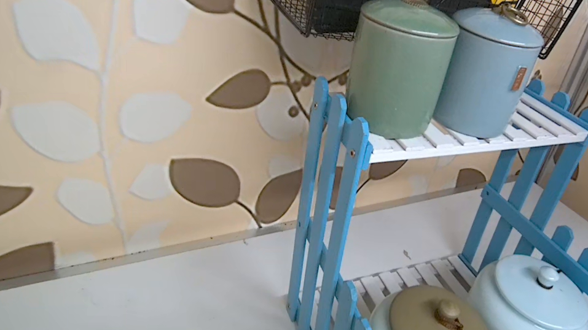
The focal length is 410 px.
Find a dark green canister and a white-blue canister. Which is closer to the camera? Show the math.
Dark green canister: at (407, 34), depth ≈ 29.7 cm
White-blue canister: at (497, 49), depth ≈ 33.2 cm
Depths: 29.7 < 33.2
Answer: dark green canister
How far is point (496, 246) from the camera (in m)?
0.581
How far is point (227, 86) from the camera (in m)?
0.527
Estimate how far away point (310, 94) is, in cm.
59.4
